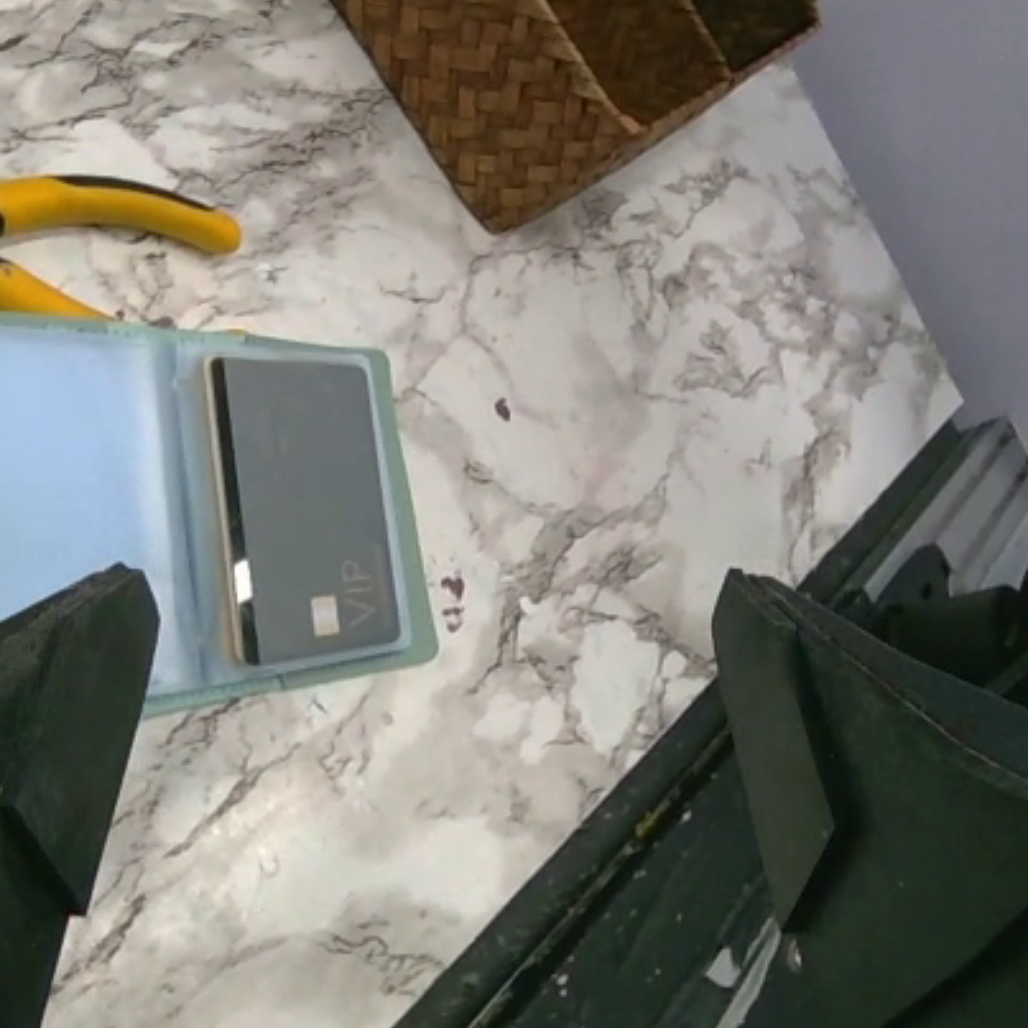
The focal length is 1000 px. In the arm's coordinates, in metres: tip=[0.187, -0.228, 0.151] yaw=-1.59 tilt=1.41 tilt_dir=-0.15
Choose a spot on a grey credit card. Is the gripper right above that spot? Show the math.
Grey credit card: pixel (297, 445)
Going straight down, the gripper lands at: (87, 752)
Offset right in the image ≈ 0.036 m
Offset up in the image ≈ 0.090 m
Image right, in the arm's axes = (cos(yaw), sin(yaw)) = (cos(-1.59), sin(-1.59)) = (-0.019, -1.000)
Image up, in the arm's axes = (-sin(yaw), cos(yaw)) = (1.000, -0.019)
Move = offset right × image right + offset up × image up = 0.036 × (-0.019, -1.000) + 0.090 × (1.000, -0.019) = (0.089, -0.038) m
Target = tip + move = (0.187, -0.228) + (0.089, -0.038) = (0.276, -0.266) m
Distance to move = √(0.089² + (-0.038)²) = 0.097 m
Lined up (within 0.02 m)? 0.097 ≥ 0.02, so no
